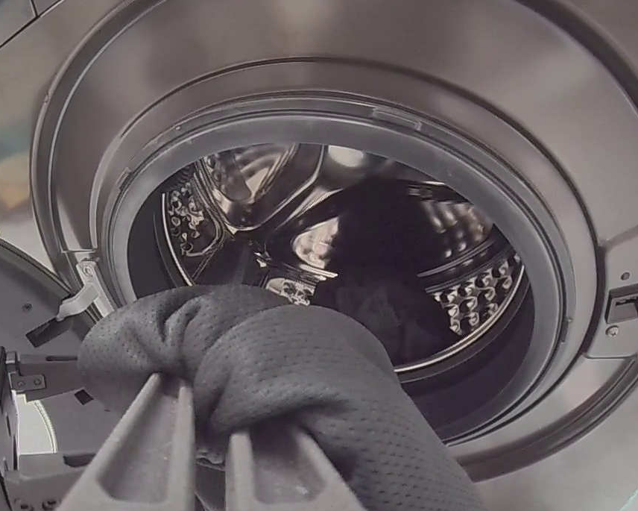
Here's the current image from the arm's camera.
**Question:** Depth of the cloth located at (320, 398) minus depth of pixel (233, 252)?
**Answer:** -52.2 cm

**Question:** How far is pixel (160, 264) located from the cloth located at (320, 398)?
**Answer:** 30.2 cm

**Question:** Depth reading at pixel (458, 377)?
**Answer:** 35.0 cm

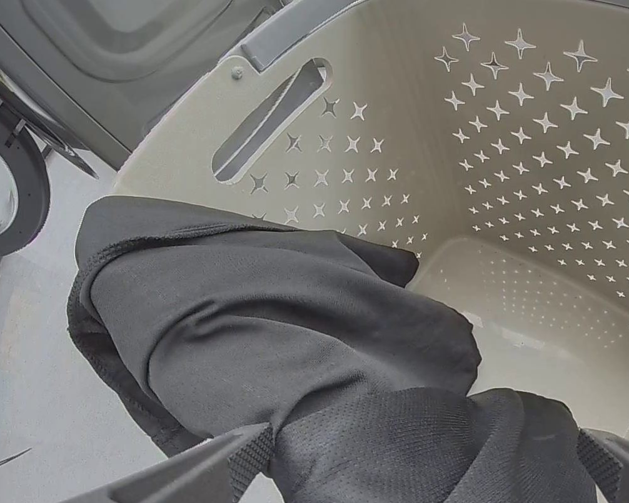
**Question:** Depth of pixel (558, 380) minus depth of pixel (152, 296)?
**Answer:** 15.9 cm

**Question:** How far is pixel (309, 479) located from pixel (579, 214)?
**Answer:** 30.2 cm

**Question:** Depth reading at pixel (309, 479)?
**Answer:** 8.9 cm

